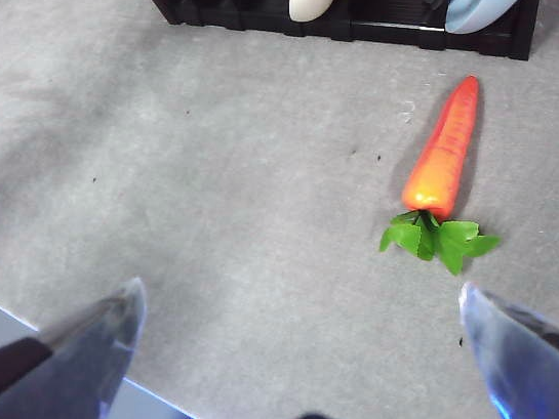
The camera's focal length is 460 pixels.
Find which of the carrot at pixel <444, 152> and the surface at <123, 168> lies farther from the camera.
surface at <123, 168>
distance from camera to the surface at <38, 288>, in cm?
47.4
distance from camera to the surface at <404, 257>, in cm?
36.5
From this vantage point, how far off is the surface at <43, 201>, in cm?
52.0
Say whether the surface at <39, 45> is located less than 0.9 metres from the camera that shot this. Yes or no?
Yes
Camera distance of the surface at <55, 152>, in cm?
54.5
